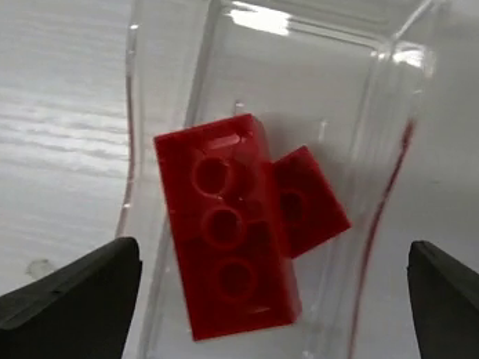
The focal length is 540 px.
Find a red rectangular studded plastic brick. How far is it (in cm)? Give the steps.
Location: (217, 174)
Edge pixels: (206, 125), (248, 331)
Size in the image = √((248 - 206)² + (331 - 125)²) = 210 px
Physical size ≈ 6.3 cm
Depth = focal length · physical size / size in the image = 540 · 6.3 / 210 = 16.2 cm
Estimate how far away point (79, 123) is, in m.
0.210
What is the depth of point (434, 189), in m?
0.207
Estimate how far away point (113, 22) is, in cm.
20.6
